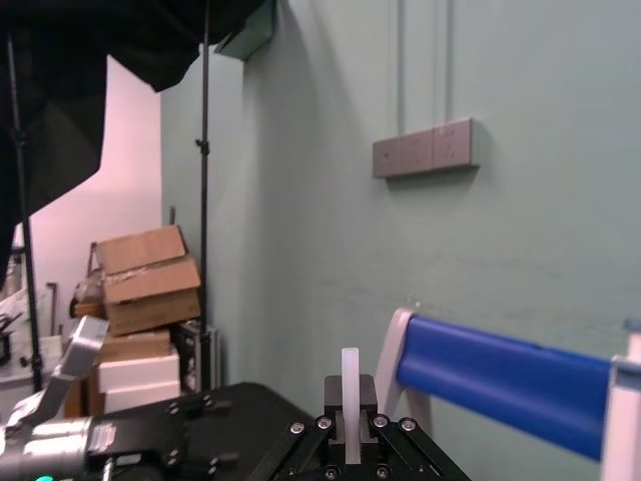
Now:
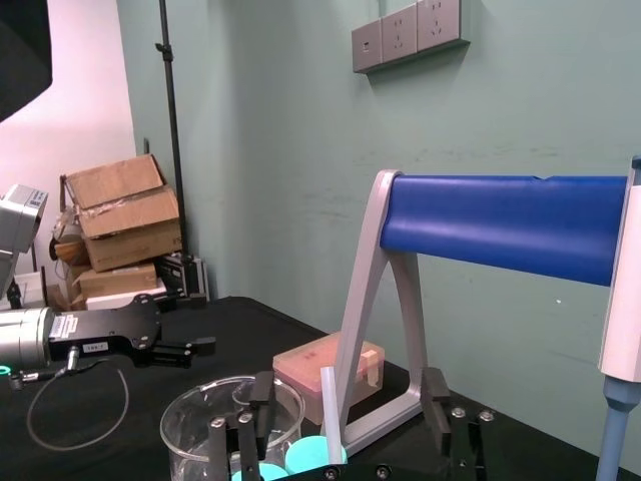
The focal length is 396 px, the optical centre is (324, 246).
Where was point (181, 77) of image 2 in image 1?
[212, 157]
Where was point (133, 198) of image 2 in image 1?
[156, 266]
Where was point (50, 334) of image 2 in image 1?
[90, 445]
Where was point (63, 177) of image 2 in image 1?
[94, 244]
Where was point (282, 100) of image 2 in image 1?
[306, 191]
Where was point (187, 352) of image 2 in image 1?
[213, 469]
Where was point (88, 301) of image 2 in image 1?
[101, 366]
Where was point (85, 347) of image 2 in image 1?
[119, 459]
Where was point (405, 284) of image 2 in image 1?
[417, 411]
